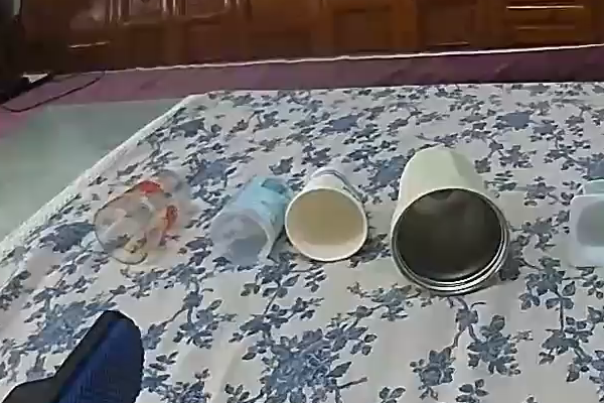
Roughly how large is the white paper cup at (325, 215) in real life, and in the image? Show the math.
Actual size ≈ 7.3 cm
Endpoints: (298, 193), (362, 245)
Apparent size = √((362 - 298)² + (245 - 193)²) = 82 px
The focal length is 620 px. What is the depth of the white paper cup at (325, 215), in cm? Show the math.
Distance from the camera = focal length · actual size / apparent size = 620 · 7.3 / 82 = 55.2 cm
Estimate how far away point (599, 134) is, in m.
0.726
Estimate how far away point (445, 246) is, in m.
0.488
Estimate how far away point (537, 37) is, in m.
1.501
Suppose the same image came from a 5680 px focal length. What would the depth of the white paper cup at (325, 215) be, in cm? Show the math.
Distance from the camera = focal length · actual size / apparent size = 5680 · 7.3 / 82 = 505.7 cm
